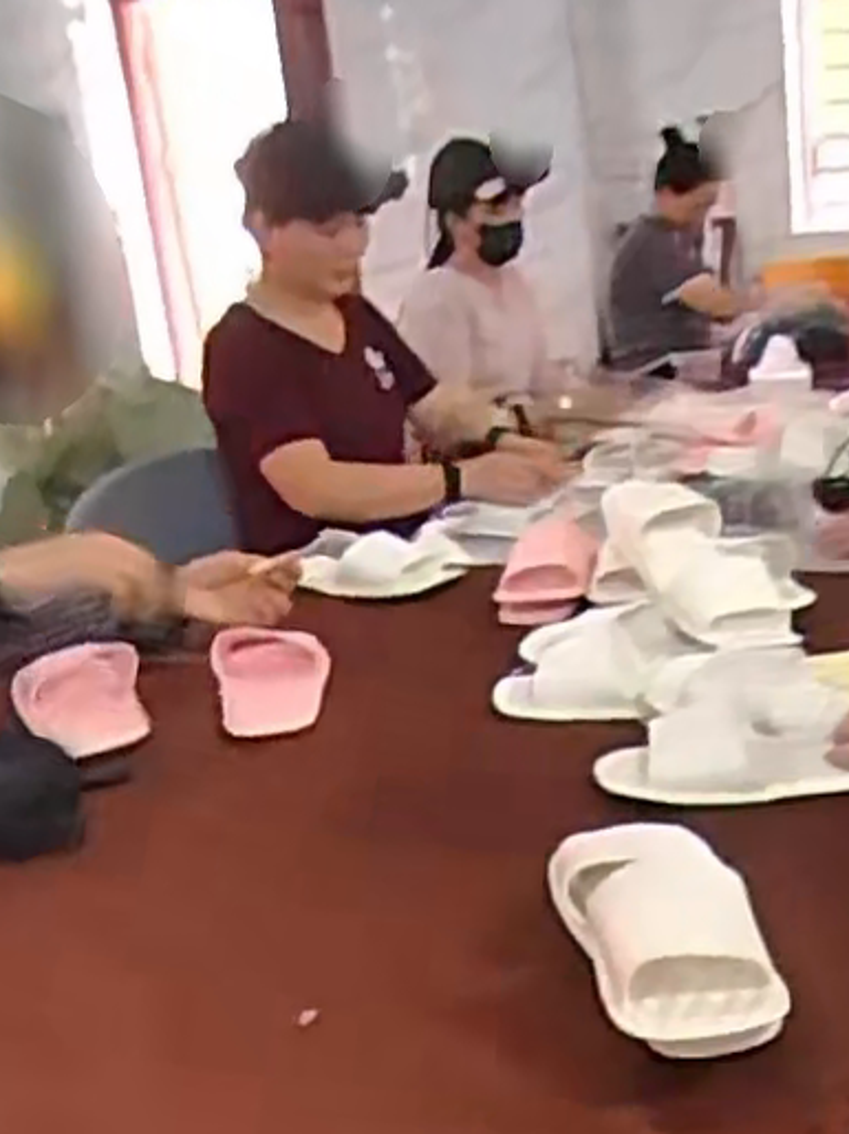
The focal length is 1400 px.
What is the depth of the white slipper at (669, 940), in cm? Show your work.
Edges: (616, 825), (725, 1057)
Actual size parallel to the image plane ≈ 14.7 cm
Size in pixels = √((725 − 616)² + (1057 − 825)²) = 256 px
Distance from the camera = focal length × actual size ÷ size in pixels = 1400 × 14.7 ÷ 256 = 80.4 cm
